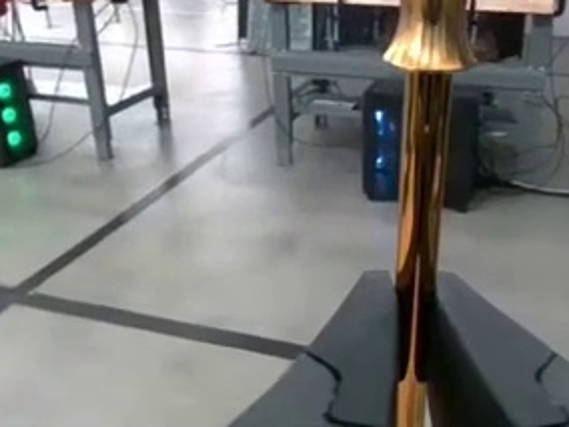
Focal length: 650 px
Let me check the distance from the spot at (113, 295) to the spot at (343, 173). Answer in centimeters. 125 centimetres or so.
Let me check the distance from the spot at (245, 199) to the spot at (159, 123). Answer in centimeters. 118 centimetres or so.
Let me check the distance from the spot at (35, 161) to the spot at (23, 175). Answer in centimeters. 17 centimetres or so.
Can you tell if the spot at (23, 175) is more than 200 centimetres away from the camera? yes
